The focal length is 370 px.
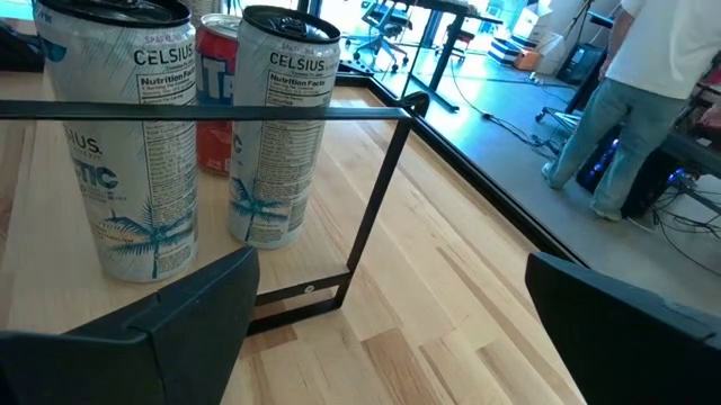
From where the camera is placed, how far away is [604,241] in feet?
7.221

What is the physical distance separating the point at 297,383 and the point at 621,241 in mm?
2584

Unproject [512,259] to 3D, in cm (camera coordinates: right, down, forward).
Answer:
(17.1, 6.8, 42.4)

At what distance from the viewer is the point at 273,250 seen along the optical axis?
28.3 centimetres

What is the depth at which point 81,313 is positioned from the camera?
207 mm

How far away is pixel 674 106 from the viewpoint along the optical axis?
5.936 feet

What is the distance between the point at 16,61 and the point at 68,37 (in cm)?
44.9

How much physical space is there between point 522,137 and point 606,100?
3.964 feet

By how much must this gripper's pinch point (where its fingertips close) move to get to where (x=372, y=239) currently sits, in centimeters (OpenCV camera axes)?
(-0.4, 2.2, 27.9)

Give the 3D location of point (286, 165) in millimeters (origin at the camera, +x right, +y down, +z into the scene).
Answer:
(-48, -22, 223)

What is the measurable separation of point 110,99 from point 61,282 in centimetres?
13.7

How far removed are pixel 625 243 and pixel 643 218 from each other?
497mm

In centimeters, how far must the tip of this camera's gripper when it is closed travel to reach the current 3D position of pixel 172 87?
13.2

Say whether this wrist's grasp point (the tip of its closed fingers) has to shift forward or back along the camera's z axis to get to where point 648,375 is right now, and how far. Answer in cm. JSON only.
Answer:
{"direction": "back", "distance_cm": 4.1}

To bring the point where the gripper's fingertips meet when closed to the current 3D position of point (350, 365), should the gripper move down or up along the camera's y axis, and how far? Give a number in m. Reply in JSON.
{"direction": "down", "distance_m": 0.106}

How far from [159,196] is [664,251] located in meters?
2.905

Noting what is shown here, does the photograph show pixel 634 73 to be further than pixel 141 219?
Yes

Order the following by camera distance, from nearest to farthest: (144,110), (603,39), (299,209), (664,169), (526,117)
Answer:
(144,110), (299,209), (664,169), (526,117), (603,39)

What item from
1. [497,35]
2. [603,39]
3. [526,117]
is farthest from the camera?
[497,35]

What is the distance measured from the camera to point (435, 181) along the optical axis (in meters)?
0.514

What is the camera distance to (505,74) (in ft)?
14.595

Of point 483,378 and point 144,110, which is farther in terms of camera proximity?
point 483,378

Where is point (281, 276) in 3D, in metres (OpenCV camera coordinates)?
(-0.063, 0.056, 0.270)

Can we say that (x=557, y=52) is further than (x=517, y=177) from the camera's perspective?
Yes

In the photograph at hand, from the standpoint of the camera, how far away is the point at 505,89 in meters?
4.060

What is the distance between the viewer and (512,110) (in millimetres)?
3571

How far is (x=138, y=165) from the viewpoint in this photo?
177 mm
